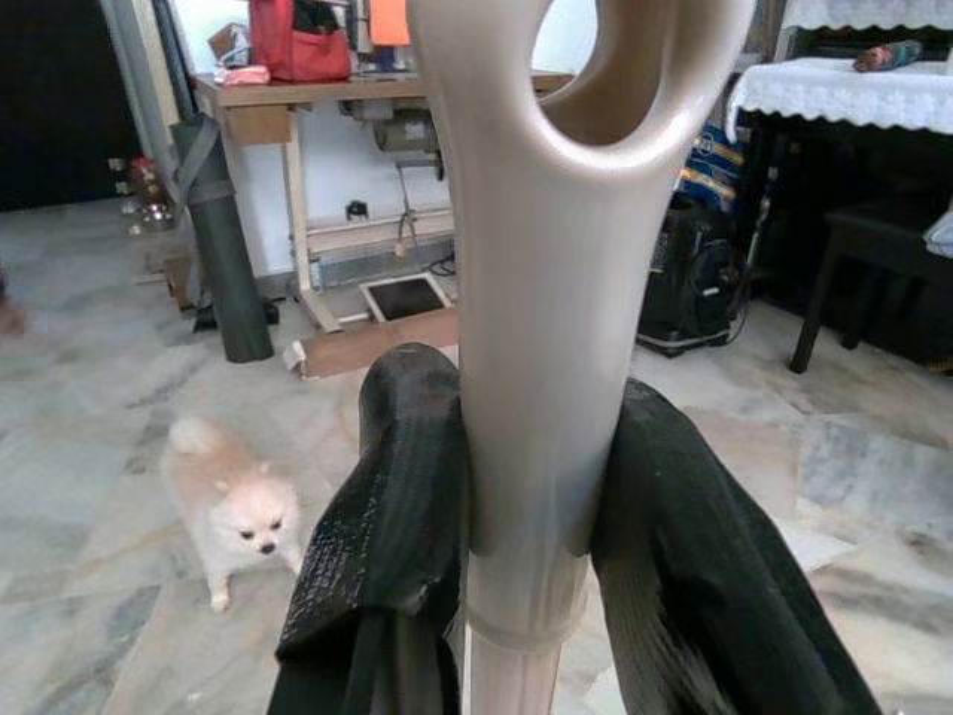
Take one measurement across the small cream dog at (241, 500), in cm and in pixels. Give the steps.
Real size: about 16.8 cm
Endpoints: (185, 521), (289, 483)
Size in the image = sqrt((289 - 185)^2 + (521 - 483)^2) = 111 px
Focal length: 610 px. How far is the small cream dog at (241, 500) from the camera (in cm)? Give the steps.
Distance from the camera = focal length * real size / size in the image = 610 * 16.8 / 111 = 92.3 cm
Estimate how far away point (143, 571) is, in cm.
104.8
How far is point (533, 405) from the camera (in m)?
0.069
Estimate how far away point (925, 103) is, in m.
1.327
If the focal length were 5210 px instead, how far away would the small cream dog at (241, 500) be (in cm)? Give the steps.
Distance from the camera = focal length * real size / size in the image = 5210 * 16.8 / 111 = 788.5 cm
